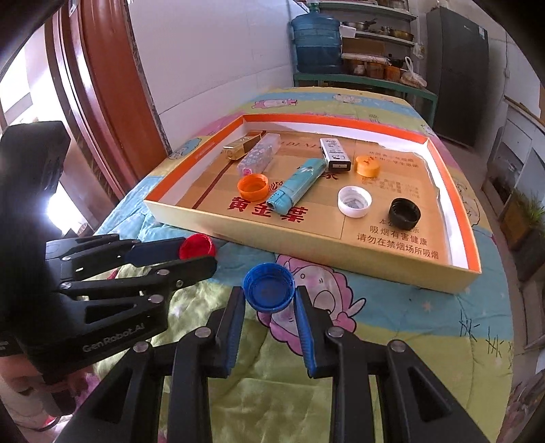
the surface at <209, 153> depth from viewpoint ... 25.8 cm
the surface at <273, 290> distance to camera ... 12.5 cm
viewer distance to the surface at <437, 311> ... 11.0 cm
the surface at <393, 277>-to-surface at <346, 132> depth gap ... 13.9 cm
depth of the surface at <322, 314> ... 9.5 cm
